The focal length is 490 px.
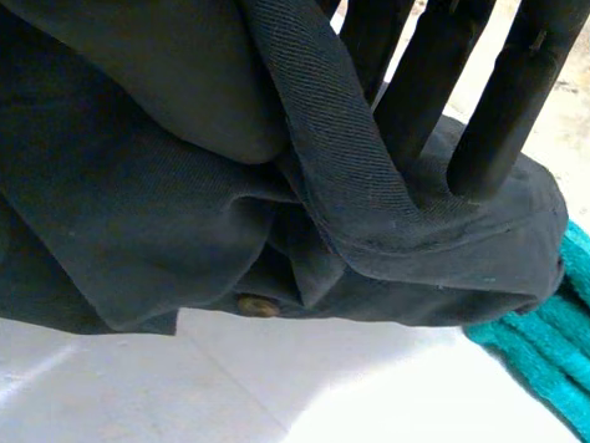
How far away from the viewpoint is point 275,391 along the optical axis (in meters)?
0.203

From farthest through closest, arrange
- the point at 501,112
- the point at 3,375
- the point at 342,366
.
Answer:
1. the point at 342,366
2. the point at 3,375
3. the point at 501,112

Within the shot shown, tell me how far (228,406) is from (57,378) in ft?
0.195

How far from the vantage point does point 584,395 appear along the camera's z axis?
0.269m

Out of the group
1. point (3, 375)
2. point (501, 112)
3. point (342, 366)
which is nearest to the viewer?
point (501, 112)

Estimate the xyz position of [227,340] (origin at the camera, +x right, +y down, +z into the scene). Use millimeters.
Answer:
(-28, 49, 208)

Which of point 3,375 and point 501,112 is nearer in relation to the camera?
point 501,112

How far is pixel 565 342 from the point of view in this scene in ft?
0.865

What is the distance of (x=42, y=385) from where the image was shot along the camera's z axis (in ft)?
0.534

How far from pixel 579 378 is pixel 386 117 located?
220mm

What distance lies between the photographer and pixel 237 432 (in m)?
0.184

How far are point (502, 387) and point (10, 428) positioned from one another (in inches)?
9.46

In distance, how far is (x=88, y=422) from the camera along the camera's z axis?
0.532 feet

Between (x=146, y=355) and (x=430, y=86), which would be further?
(x=146, y=355)

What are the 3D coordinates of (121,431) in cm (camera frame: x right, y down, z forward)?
(-5.5, 6.7, 16.5)

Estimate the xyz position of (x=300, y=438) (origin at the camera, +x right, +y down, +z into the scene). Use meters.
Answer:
(0.002, 0.083, 0.195)

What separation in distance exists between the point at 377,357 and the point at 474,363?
72 mm

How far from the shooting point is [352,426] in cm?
21.1

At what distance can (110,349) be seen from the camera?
181mm

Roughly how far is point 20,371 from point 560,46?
0.181 metres

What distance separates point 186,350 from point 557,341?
198mm

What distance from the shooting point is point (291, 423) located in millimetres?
197

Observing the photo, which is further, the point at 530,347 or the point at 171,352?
the point at 530,347
